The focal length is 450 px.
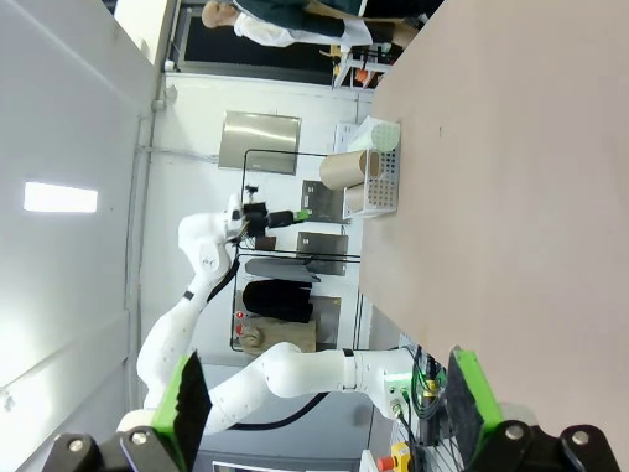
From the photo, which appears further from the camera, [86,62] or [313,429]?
[313,429]

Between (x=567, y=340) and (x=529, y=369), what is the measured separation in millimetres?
69

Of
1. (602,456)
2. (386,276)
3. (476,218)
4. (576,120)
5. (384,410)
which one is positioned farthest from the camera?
(384,410)

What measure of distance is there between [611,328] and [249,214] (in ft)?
3.063

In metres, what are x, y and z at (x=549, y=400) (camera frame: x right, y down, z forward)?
(0.215, 0.152, 0.356)

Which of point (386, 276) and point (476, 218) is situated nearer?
point (476, 218)

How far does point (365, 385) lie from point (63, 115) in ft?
8.419

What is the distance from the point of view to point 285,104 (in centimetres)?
437.3

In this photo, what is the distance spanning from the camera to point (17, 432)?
6.774ft

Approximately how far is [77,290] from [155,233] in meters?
1.371

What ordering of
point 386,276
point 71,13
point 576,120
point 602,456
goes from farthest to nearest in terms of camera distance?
1. point 71,13
2. point 386,276
3. point 576,120
4. point 602,456

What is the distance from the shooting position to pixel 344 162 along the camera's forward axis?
1.009 meters

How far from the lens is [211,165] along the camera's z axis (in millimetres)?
4351

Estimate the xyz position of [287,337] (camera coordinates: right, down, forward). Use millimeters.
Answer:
(-253, 960, 4176)

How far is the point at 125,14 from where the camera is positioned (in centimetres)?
374.0

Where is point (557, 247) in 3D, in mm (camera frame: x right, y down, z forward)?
(223, 11, 372)

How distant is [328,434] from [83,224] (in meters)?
3.004

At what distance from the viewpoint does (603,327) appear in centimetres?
29.7

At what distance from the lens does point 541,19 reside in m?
0.393

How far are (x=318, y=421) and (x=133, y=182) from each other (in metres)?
2.953

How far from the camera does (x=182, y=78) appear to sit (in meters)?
4.298

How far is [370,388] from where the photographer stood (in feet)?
3.593

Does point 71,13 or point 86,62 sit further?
point 86,62
